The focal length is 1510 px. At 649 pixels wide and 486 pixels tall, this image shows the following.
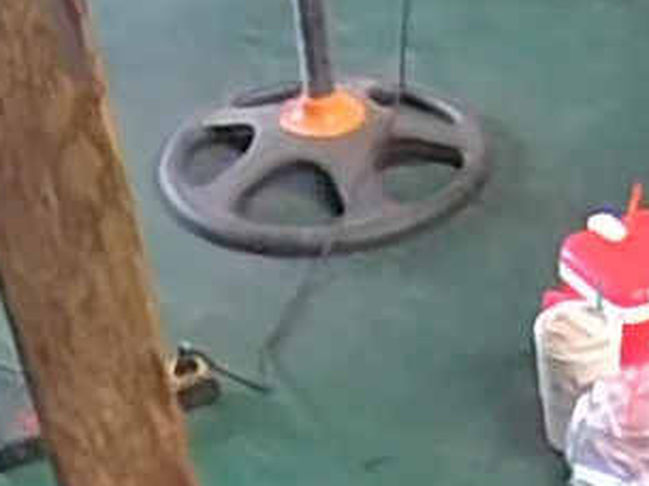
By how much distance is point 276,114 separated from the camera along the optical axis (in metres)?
2.25

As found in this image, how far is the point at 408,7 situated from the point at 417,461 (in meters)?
1.07

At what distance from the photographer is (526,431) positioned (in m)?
1.74

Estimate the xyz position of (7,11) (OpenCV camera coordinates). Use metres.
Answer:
(-0.058, -0.043, 0.294)

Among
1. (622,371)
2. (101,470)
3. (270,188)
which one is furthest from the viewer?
(270,188)

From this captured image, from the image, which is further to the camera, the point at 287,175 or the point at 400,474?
the point at 287,175

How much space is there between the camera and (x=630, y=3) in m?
2.64

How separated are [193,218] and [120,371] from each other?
6.124 ft

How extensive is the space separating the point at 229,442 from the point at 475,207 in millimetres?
535

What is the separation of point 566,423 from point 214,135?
36.57 inches

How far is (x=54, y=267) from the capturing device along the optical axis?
32.5 centimetres

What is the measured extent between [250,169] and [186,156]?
0.22 metres

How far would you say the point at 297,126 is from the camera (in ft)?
7.25

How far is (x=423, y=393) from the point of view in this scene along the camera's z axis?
185.1 cm

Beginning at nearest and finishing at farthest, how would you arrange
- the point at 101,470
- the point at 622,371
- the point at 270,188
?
the point at 101,470 → the point at 622,371 → the point at 270,188

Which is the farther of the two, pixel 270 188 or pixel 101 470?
pixel 270 188

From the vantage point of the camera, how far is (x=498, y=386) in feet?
6.02

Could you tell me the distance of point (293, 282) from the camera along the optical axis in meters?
2.11

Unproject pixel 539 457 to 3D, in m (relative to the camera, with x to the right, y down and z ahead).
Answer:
(0.241, 0.243, 1.689)

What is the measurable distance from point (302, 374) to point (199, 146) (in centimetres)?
61.7

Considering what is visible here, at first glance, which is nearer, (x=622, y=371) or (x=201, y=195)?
(x=622, y=371)

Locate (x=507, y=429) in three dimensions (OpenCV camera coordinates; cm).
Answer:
(21.2, 21.8, 175.2)

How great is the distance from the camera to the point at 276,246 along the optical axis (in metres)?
2.14
